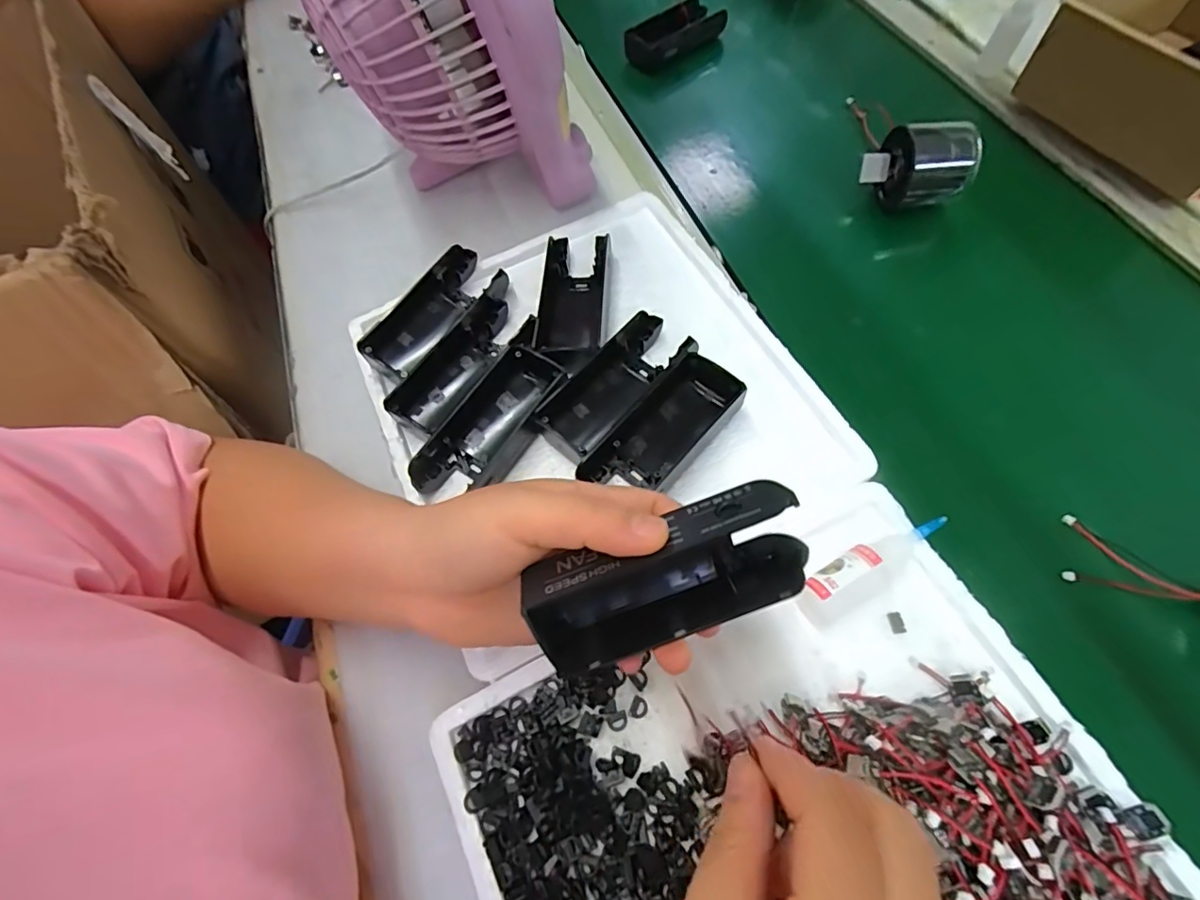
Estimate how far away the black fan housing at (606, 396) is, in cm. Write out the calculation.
Edges: (545, 437), (662, 321)
Physical size ~ 10.3 cm
Size in the image = sqrt((662 - 545)**2 + (437 - 321)**2) = 165 px
Focal length ~ 540 px
Depth = focal length * physical size / size in the image = 540 * 10.3 / 165 = 33.7 cm
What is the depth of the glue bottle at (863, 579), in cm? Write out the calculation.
Edges: (802, 612), (945, 516)
Physical size ~ 8.9 cm
Size in the image = sqrt((945 - 802)**2 + (612 - 516)**2) = 172 px
Depth = focal length * physical size / size in the image = 540 * 8.9 / 172 = 27.9 cm
